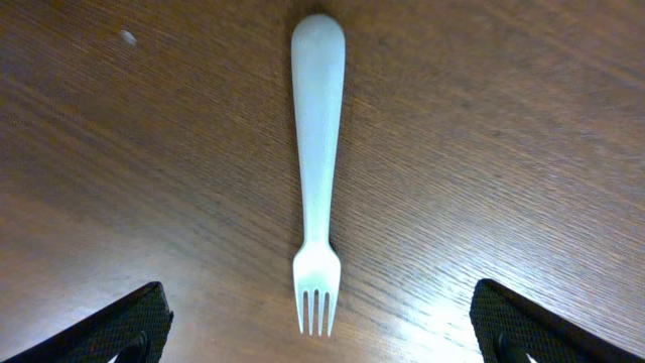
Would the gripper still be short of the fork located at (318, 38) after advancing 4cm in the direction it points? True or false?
true

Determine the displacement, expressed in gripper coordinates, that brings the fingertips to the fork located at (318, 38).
left: 0.1cm, then up: 6.6cm, then forward: 7.1cm

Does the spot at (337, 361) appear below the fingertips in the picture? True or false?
true

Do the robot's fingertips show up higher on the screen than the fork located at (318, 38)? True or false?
false

